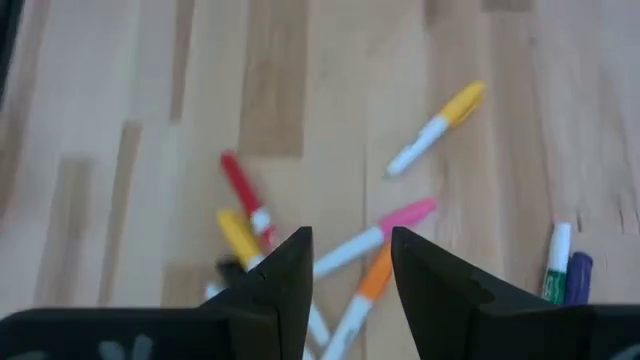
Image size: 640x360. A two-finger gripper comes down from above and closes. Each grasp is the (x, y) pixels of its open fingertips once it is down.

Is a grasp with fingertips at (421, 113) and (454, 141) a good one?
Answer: Yes

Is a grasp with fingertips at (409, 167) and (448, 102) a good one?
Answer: No

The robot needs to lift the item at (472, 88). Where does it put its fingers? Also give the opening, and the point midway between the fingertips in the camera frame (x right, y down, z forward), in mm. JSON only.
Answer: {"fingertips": [[416, 113], [453, 147]], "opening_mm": 34, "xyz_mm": [78, -36, 223]}

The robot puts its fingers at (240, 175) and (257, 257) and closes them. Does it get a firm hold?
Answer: No

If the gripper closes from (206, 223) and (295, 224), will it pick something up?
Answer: Yes

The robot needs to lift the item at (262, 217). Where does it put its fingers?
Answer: [[207, 216], [290, 213]]

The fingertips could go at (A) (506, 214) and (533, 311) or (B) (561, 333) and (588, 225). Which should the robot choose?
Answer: B

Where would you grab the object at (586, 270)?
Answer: [[534, 255], [597, 277]]

